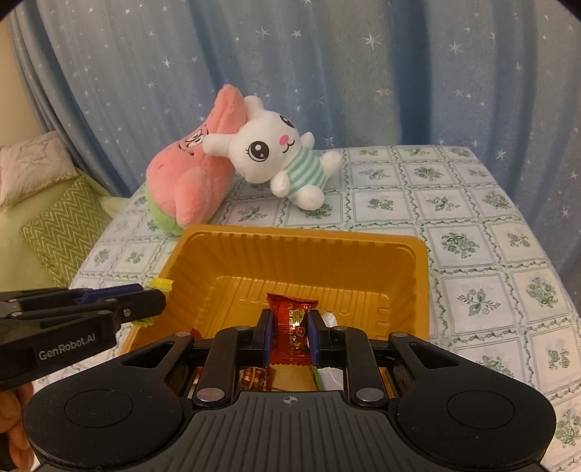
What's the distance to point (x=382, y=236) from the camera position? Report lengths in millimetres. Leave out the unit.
248
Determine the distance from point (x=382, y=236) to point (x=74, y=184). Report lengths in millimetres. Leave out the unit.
1268
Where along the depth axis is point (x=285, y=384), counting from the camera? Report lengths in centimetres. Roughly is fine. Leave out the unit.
24
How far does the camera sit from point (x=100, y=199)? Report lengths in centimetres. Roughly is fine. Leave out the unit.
102
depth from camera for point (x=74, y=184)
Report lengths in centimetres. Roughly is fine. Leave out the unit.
90
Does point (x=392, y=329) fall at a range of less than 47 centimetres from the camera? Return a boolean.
True
